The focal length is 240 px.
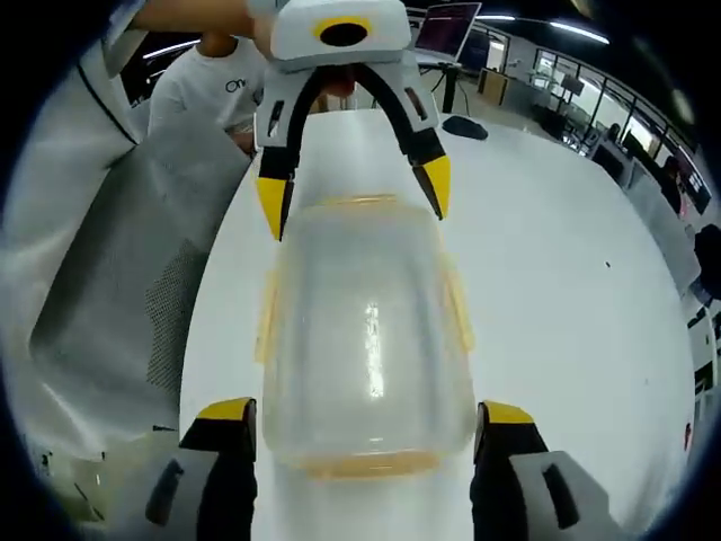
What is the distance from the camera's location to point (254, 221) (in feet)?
0.889

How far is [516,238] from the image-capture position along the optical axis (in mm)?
249

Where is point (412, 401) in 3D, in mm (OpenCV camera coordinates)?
(36, 82, 153)

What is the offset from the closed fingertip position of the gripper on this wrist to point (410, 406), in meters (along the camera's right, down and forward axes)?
(0.023, 0.030, 0.024)

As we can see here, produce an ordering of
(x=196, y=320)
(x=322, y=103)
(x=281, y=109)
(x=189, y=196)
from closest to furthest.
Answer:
(x=281, y=109) < (x=196, y=320) < (x=189, y=196) < (x=322, y=103)

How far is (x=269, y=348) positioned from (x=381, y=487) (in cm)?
14.7

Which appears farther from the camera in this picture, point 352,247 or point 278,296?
point 352,247

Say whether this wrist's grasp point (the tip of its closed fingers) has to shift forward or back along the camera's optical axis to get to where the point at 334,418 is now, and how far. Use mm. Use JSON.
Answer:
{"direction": "forward", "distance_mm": 20}

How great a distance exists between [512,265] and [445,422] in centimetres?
18.4

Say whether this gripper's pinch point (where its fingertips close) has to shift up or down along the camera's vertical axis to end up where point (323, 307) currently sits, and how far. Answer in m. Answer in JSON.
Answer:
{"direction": "up", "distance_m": 0.038}

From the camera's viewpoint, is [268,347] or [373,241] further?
[373,241]

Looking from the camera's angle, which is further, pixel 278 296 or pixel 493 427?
pixel 278 296

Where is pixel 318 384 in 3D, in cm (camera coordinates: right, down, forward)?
(-3.3, 7.3, 16.4)

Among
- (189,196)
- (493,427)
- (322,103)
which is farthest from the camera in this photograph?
(322,103)

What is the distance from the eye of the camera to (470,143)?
0.378m

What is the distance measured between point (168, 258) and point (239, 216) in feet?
0.366

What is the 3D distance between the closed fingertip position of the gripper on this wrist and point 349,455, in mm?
68

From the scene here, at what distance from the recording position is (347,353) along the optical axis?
0.177 meters

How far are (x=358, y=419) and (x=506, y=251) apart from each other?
0.235 m

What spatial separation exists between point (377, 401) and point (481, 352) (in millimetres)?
102

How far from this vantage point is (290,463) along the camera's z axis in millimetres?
137

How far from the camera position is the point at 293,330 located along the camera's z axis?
192 millimetres

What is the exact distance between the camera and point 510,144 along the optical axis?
1.317 feet

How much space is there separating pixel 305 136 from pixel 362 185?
0.717ft

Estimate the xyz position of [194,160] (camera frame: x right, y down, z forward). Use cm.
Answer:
(-25.4, -19.1, 25.4)

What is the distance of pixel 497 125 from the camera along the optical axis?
468mm

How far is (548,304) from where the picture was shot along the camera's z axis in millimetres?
202
